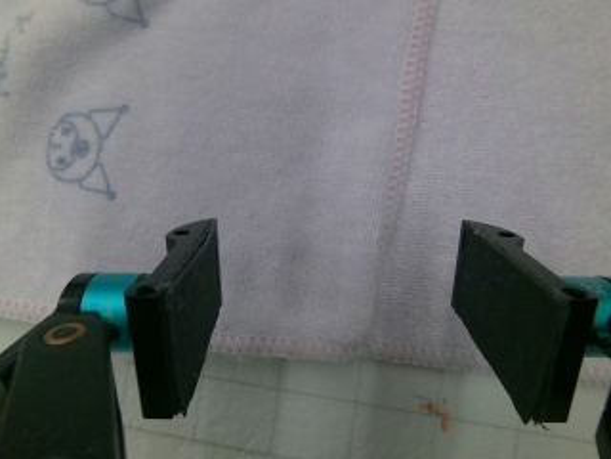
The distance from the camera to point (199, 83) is 5.1 inches.
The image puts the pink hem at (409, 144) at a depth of 5.0 inches.
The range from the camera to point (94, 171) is 5.2 inches.
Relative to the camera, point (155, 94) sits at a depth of 5.1 inches.
